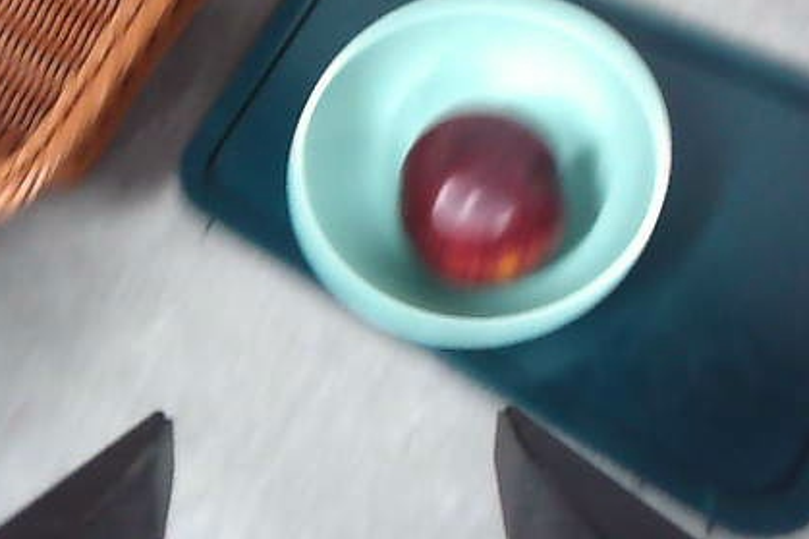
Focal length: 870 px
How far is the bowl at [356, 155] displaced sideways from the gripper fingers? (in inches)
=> Estimate: 0.3 inches right.
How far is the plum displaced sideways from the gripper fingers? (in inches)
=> Estimate: 1.8 inches right.
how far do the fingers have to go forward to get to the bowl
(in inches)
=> Approx. 8.1 inches.
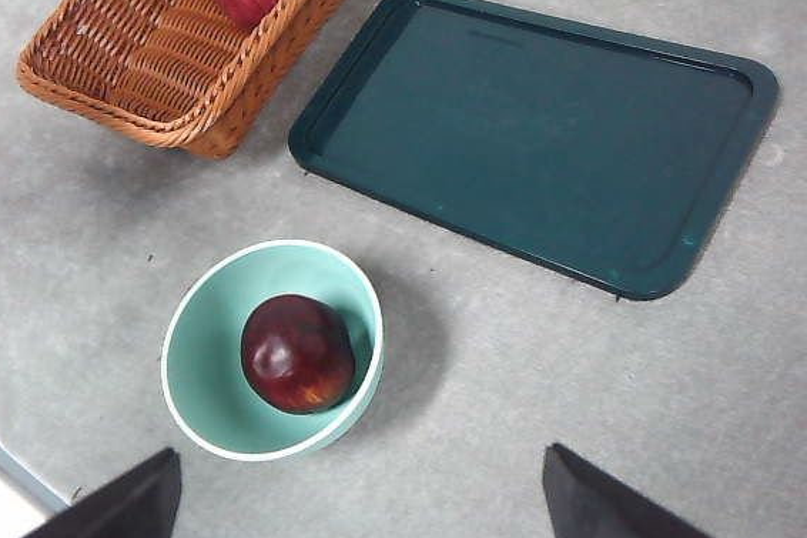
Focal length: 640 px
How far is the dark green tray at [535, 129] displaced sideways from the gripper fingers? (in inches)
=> Estimate: 4.2 inches right.
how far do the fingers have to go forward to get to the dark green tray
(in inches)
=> Approx. 12.0 inches.
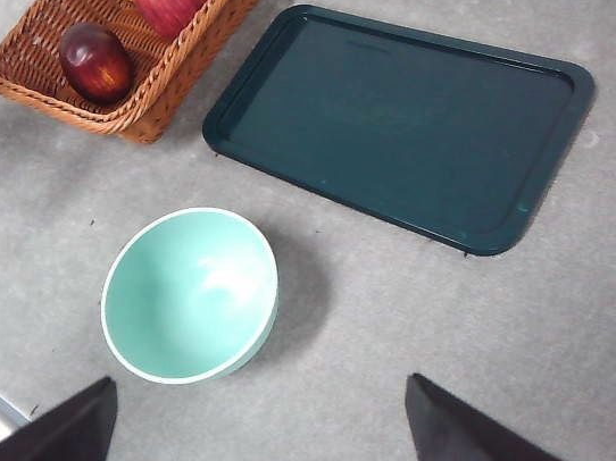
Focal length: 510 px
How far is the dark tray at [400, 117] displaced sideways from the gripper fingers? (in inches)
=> Estimate: 4.2 inches right.
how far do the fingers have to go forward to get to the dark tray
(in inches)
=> Approx. 12.1 inches.
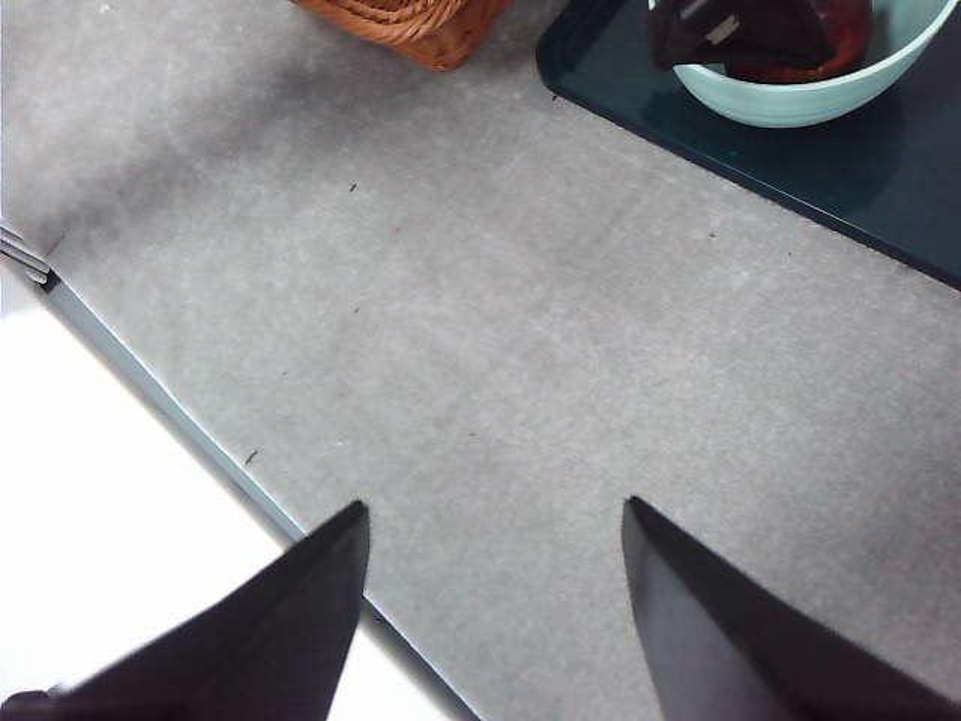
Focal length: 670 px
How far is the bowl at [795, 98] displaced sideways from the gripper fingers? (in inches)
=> Estimate: 4.6 inches right.
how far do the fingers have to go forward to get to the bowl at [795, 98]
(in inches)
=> Approx. 7.1 inches.
